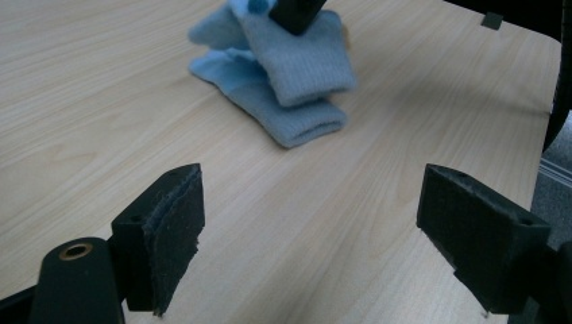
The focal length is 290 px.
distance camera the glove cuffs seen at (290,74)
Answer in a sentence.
From the lens, the glove cuffs seen at (290,74) is about 178 millimetres away.
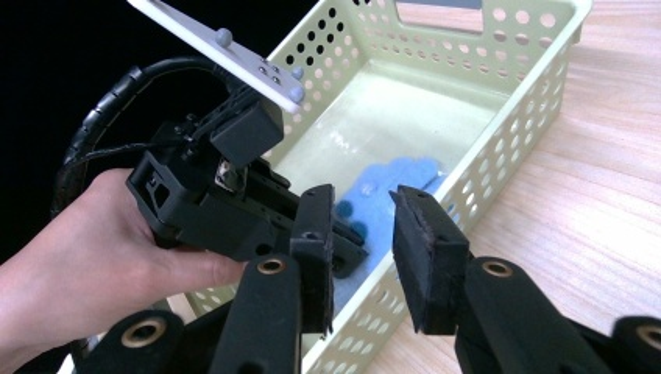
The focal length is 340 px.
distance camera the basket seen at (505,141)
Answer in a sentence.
From the lens, the basket seen at (505,141) is about 188 millimetres away.
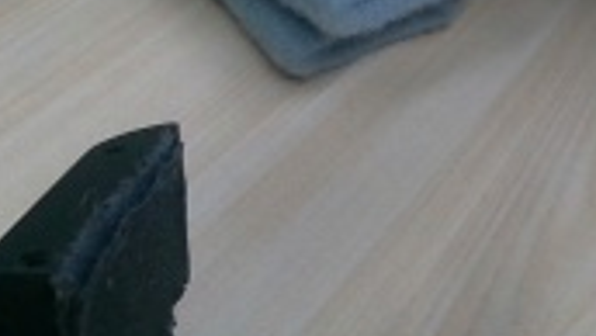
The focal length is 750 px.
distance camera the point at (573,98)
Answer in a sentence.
From the lens, the point at (573,98) is about 192 millimetres away.
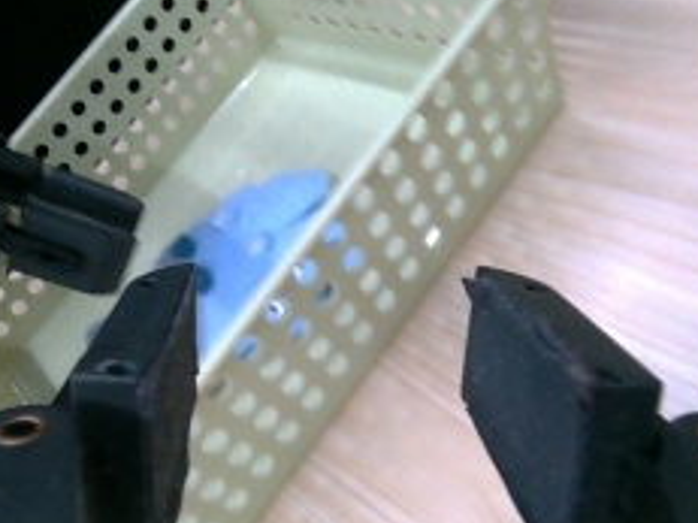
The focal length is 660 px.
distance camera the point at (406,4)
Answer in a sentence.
From the lens, the point at (406,4) is about 305 millimetres away.
